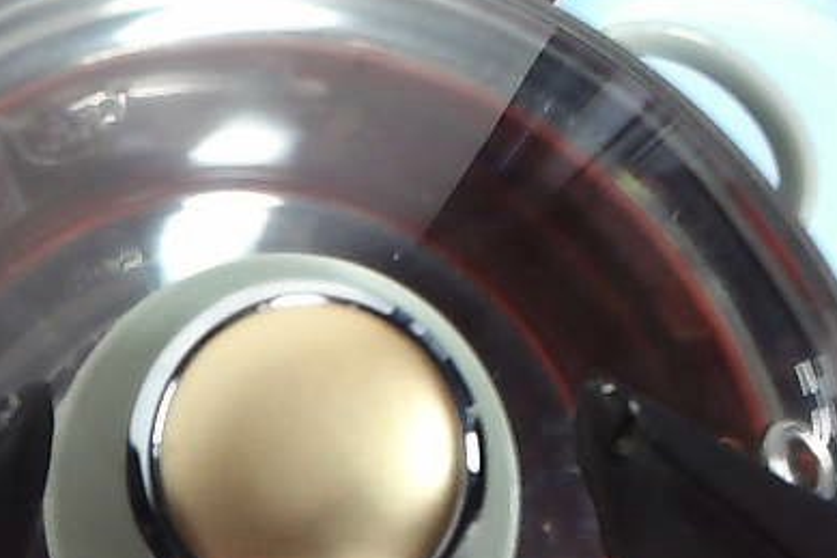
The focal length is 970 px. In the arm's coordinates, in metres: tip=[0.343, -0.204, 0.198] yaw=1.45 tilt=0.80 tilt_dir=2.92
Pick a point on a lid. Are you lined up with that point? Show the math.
Lid: at (89, 173)
Going straight down, the gripper lands at: (316, 410)
Error right in the image ≈ -0.046 m
Error up in the image ≈ 0.073 m
Image right, in the arm's axes = (cos(yaw), sin(yaw)) = (cos(1.45), sin(1.45)) = (0.121, 0.993)
Image up, in the arm's axes = (-sin(yaw), cos(yaw)) = (-0.993, 0.121)
Move = error right · image right + error up · image up = -0.046 · (0.121, 0.993) + 0.073 · (-0.993, 0.121) = (-0.078, -0.037) m
Goal = tip + move = (0.343, -0.204) + (-0.078, -0.037) = (0.265, -0.241) m
Distance to move = √((-0.078)² + (-0.037)²) = 0.086 m
Lined up (within 0.02 m)? 0.086 ≥ 0.02, so no
